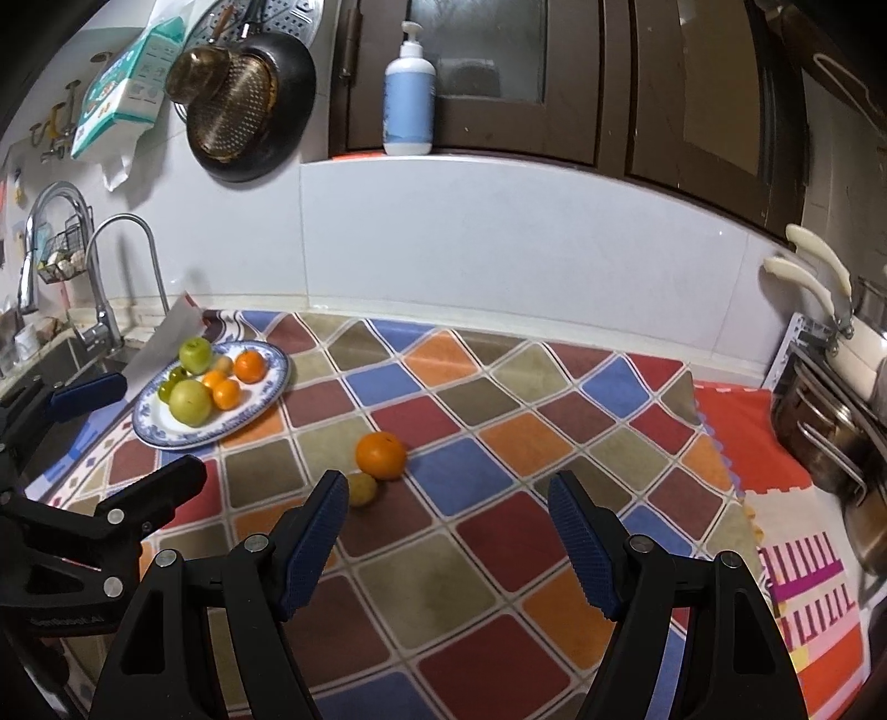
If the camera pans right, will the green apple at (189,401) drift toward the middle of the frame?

No.

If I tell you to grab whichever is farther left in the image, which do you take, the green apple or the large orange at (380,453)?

The green apple.

